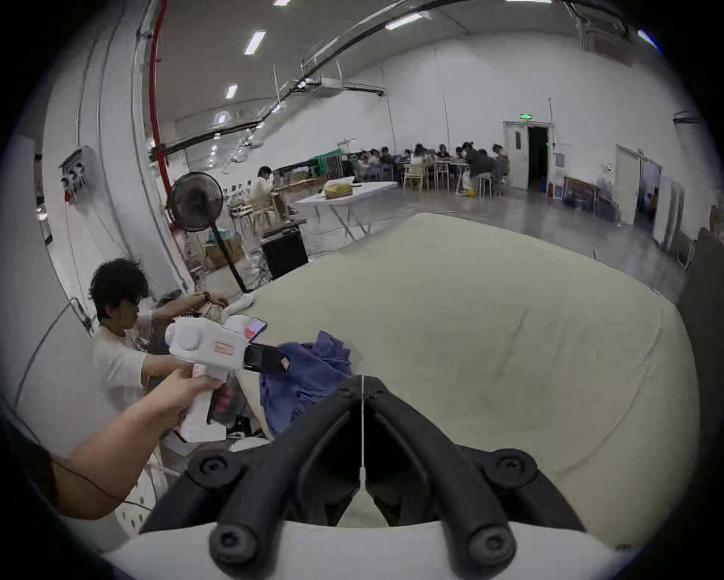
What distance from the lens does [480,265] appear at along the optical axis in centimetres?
79.9

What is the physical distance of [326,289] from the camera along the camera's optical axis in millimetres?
829

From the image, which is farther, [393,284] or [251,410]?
[393,284]

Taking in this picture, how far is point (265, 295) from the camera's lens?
86.5 cm

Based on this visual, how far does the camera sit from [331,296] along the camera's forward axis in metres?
0.783

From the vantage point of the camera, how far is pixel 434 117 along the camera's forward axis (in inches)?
218.19

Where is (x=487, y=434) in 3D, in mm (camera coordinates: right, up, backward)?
(245, -281, -311)

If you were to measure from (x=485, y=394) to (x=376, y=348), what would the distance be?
0.977 feet

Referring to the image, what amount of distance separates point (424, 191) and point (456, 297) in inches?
199.63

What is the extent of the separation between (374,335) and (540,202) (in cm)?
574.7

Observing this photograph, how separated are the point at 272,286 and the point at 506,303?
3.066ft

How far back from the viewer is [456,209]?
127.70 inches

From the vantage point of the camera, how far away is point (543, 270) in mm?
696

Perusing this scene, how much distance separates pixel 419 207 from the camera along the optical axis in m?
3.499

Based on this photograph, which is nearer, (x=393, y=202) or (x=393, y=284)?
(x=393, y=284)

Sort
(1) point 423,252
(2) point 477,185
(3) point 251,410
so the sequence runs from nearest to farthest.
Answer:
1. (3) point 251,410
2. (1) point 423,252
3. (2) point 477,185

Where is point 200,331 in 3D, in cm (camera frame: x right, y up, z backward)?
(-23.0, -5.8, -24.7)

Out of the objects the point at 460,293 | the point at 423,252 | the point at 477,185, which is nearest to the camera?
the point at 460,293

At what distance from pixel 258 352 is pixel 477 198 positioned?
503.2 centimetres

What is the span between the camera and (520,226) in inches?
95.37

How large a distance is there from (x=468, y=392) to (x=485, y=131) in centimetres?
760.3

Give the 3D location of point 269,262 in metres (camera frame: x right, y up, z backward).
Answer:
(-0.825, 0.249, -1.799)

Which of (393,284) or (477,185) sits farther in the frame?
(477,185)
